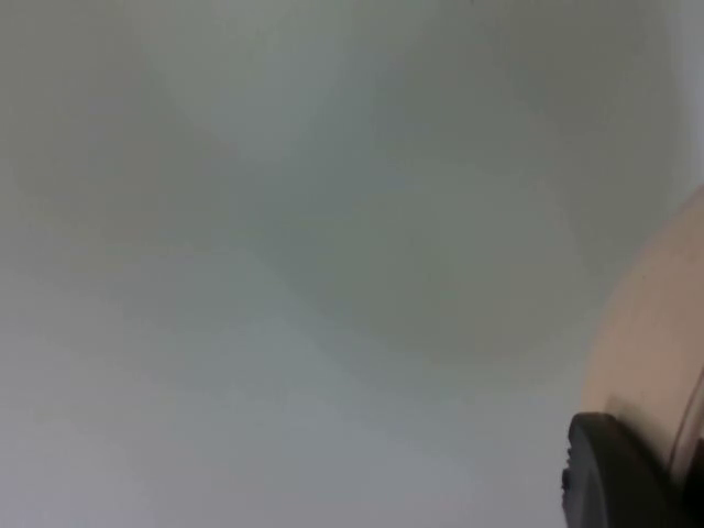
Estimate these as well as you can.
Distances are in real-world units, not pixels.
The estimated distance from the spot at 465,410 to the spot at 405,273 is 0.057 m.
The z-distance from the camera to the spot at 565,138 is 0.234 m.
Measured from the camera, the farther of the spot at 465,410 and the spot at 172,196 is the spot at 465,410.
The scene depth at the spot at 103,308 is 0.219 m.
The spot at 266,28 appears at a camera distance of 0.211 m.
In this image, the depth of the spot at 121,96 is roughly 0.204 m.
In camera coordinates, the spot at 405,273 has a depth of 0.235 m.
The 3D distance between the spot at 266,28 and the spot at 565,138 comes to 0.107 m.
